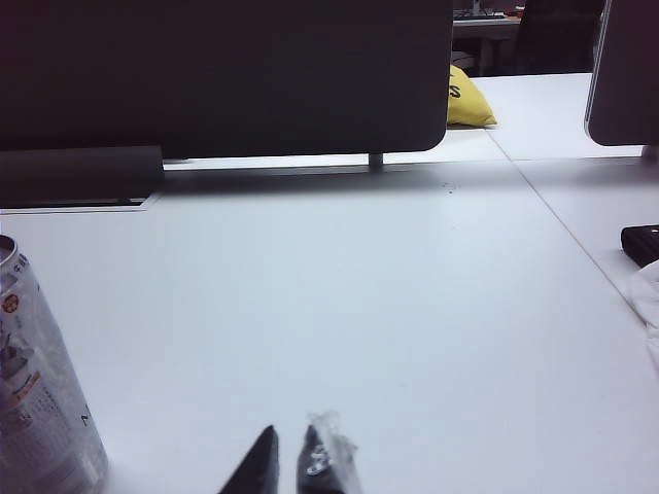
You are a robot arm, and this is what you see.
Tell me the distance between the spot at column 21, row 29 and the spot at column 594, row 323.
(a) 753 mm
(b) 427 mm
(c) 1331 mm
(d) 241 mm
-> (a) 753 mm
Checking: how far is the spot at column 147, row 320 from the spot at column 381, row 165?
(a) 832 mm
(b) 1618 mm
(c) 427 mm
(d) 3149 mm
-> (c) 427 mm
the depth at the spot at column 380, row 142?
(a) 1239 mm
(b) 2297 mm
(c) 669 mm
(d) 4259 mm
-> (c) 669 mm
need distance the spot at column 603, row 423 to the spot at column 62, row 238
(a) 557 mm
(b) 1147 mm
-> (a) 557 mm
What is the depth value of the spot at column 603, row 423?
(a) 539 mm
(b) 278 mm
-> (b) 278 mm
